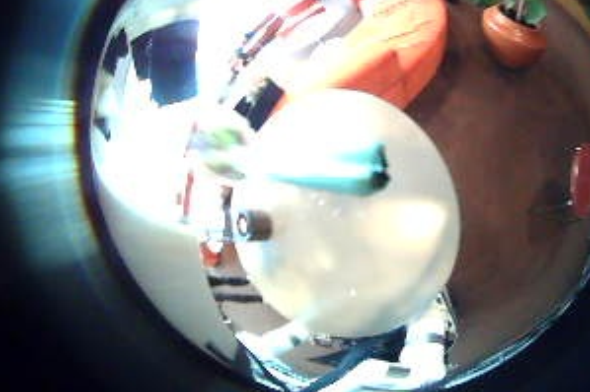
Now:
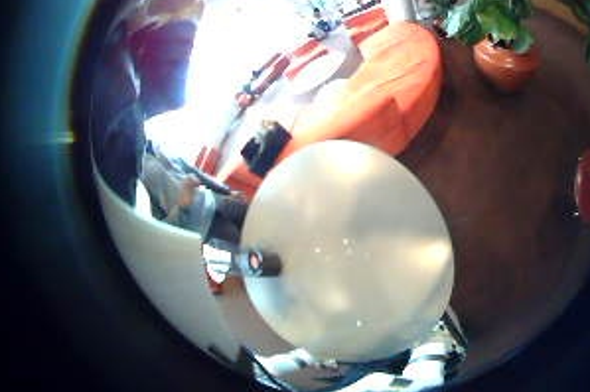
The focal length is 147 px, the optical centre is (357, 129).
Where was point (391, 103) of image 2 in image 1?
[393, 58]
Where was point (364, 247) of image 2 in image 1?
[360, 205]
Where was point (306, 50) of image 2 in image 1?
[302, 9]
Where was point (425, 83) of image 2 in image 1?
[430, 42]
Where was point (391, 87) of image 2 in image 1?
[394, 43]
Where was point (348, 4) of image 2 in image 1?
out of view
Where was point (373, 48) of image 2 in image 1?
[376, 4]
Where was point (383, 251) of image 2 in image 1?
[383, 210]
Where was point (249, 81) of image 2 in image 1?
[241, 44]
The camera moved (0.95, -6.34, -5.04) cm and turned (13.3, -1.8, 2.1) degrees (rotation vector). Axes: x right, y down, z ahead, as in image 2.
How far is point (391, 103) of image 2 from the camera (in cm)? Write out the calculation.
Same point in image 1: (393, 58)
Lens distortion: small
With the camera's turn undone = (393, 58) rotated by (-13.3, 1.8, -2.1) degrees = (393, 95)
Disparity in y = 95 - 103 = -8 px, too small to triangulate
Estimated depth ≈ 86.4 cm
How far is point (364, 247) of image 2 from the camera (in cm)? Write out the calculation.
Same point in image 1: (360, 205)
Lens distortion: too large to triangulate
Estimated depth ≈ 34.7 cm
